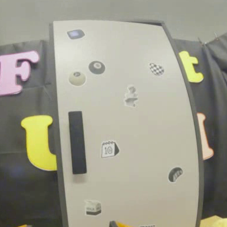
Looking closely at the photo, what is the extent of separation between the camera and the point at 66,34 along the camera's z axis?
1.940ft

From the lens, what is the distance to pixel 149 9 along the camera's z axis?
2.283m

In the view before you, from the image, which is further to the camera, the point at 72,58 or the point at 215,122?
the point at 215,122

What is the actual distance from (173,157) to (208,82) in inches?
41.67

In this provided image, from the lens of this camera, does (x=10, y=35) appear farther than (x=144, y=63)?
Yes

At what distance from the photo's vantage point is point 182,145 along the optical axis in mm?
537

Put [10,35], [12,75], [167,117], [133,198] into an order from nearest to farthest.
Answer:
[133,198] → [167,117] → [12,75] → [10,35]

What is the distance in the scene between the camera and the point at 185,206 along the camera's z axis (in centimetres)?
47.7

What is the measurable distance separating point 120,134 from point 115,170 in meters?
0.113

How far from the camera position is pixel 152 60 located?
613mm

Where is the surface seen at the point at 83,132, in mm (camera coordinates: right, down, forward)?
(-80, 58, 500)

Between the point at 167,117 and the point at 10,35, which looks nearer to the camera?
the point at 167,117

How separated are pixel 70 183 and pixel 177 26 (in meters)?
3.059

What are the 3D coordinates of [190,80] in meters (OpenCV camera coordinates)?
(0.575, -0.275, 1.292)

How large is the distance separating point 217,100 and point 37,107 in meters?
1.230

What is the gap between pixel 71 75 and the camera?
1.789 ft

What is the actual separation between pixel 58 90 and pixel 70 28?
28.4cm

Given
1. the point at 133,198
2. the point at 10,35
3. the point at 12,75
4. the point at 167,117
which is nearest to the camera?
the point at 133,198

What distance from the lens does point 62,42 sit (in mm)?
580

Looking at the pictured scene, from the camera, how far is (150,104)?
22.17 inches

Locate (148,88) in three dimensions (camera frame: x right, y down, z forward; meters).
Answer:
(0.110, -0.088, 0.578)

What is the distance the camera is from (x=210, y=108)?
1218 mm

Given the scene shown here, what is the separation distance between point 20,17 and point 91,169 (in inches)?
108.77
